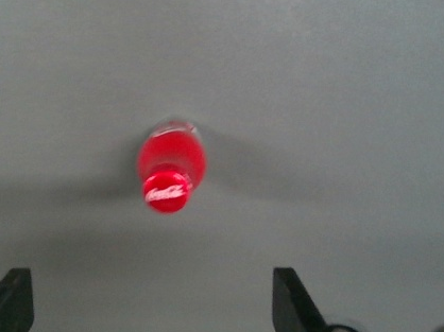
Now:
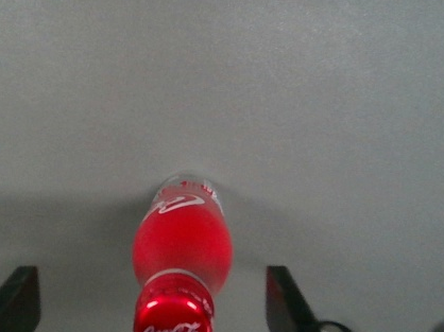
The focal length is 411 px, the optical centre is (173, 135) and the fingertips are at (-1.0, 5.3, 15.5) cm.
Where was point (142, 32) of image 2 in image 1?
[134, 8]
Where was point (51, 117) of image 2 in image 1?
[64, 79]
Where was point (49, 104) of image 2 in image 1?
[62, 69]
